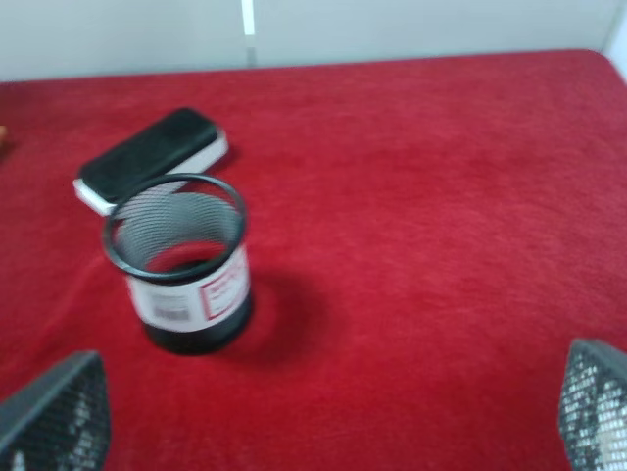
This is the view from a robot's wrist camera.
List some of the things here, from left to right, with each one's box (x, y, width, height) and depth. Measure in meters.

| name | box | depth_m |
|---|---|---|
| black and white eraser | [73, 108, 155, 108] | 0.525 |
| black mesh pen holder | [103, 174, 149, 180] | 0.442 |

